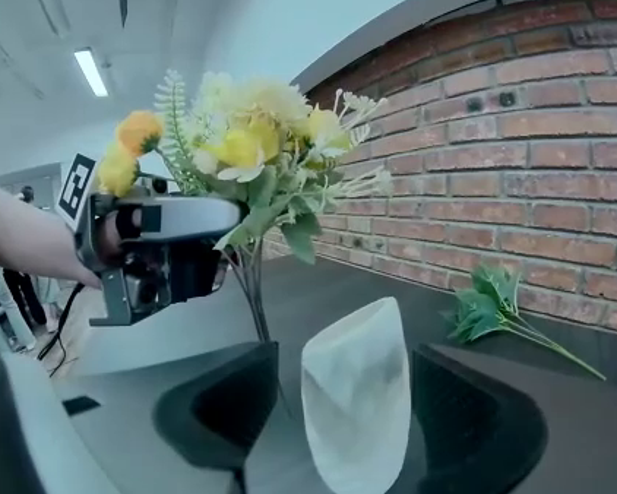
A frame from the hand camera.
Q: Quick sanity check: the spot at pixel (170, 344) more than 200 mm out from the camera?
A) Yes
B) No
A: A) Yes
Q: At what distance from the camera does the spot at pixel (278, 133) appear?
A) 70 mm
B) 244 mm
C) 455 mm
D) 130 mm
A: D) 130 mm
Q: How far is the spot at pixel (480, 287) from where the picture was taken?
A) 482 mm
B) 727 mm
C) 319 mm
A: C) 319 mm
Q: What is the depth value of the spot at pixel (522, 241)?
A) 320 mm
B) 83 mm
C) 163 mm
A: A) 320 mm
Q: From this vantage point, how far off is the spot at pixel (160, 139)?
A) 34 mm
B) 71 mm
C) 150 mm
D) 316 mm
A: C) 150 mm
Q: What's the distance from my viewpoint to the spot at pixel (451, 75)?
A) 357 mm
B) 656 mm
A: A) 357 mm
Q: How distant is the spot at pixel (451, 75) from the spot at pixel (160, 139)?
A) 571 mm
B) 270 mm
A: A) 571 mm
